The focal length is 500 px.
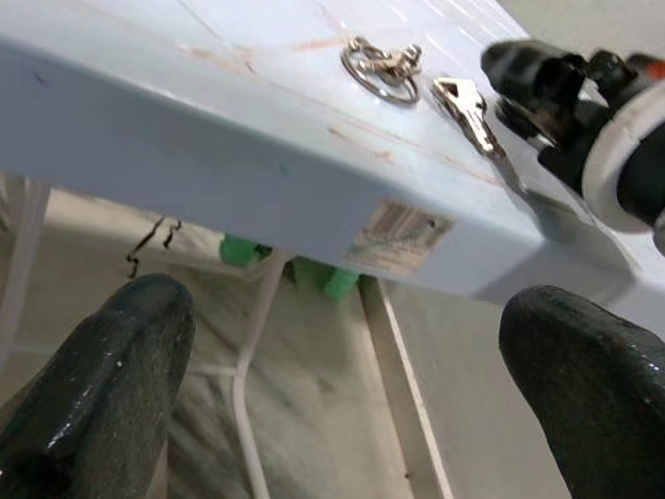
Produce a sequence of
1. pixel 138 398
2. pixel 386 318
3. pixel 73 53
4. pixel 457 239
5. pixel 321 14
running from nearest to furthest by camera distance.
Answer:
pixel 138 398 → pixel 73 53 → pixel 457 239 → pixel 321 14 → pixel 386 318

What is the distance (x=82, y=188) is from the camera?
0.481 ft

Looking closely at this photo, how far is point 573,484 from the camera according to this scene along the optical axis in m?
0.078

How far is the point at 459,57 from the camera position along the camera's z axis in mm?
358

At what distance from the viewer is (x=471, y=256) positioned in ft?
0.686

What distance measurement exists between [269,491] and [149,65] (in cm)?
82.1

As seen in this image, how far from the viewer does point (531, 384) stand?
9.0 cm

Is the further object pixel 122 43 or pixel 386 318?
pixel 386 318

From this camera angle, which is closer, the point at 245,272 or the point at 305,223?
the point at 305,223

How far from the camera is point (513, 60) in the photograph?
22.3 centimetres

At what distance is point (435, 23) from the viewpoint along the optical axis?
1.330 ft

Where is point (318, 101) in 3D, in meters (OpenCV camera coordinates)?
(-0.005, -0.056, 0.189)

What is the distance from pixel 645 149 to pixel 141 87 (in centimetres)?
18.5

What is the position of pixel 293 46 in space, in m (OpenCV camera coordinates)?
(-0.017, -0.088, 0.214)

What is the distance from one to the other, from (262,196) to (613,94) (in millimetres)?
157

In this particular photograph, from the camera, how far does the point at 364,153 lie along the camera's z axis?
178mm

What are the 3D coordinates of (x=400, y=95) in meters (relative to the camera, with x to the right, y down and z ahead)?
(0.033, -0.074, 0.239)

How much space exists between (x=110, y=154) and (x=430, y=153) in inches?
5.06

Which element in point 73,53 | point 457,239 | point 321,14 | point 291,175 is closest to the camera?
point 73,53

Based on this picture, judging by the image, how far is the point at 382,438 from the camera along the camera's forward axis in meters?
0.967

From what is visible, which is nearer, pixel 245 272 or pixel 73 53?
pixel 73 53

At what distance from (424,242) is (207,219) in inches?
3.38

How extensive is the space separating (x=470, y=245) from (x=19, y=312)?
0.662 metres
